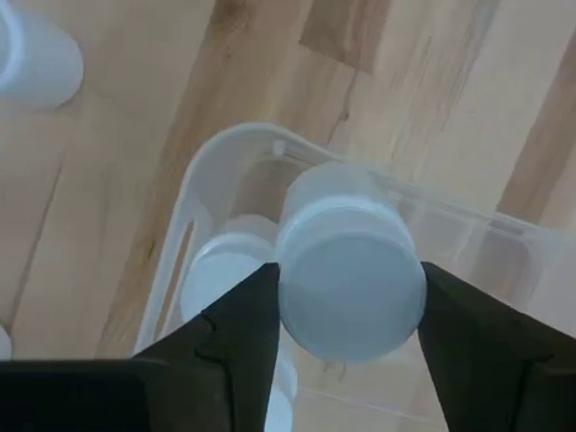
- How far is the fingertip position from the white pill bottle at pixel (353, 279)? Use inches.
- around 0.6 inches
